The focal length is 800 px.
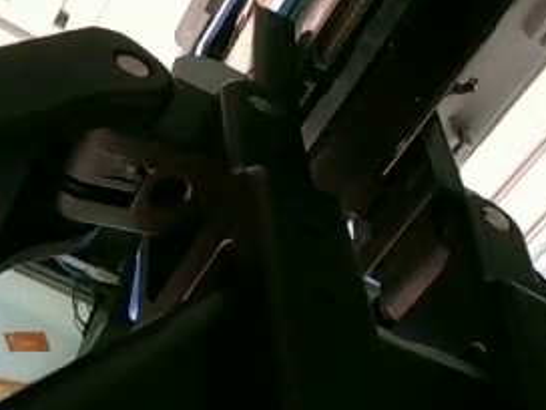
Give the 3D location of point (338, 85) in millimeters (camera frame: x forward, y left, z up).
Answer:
(134, -11, 20)

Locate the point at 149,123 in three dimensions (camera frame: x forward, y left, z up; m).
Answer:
(0.109, 0.017, 0.011)

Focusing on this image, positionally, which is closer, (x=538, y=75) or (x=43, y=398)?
(x=43, y=398)

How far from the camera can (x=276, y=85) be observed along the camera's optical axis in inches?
5.08

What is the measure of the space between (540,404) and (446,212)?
4.7 centimetres

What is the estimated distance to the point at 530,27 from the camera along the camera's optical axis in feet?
1.526

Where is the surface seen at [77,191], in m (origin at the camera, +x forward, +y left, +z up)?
(0.107, 0.026, 0.002)

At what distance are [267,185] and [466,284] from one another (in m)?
0.035

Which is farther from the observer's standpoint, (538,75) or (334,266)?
(538,75)

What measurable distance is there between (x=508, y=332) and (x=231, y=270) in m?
0.034

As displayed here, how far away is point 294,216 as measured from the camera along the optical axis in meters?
0.095

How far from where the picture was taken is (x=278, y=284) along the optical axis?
0.084 m

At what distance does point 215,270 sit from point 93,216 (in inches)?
0.84

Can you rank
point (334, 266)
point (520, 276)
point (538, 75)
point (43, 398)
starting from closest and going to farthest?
point (43, 398) < point (334, 266) < point (520, 276) < point (538, 75)

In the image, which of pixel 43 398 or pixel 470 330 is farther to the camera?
pixel 470 330

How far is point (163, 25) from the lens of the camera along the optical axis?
506mm

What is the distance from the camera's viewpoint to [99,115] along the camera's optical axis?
102mm

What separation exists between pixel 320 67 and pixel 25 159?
0.195 feet

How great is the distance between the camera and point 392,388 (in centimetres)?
7.9

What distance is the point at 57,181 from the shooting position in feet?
0.345

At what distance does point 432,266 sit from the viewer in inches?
4.96

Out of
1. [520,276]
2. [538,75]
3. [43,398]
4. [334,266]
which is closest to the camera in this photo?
[43,398]

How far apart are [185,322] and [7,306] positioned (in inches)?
61.93
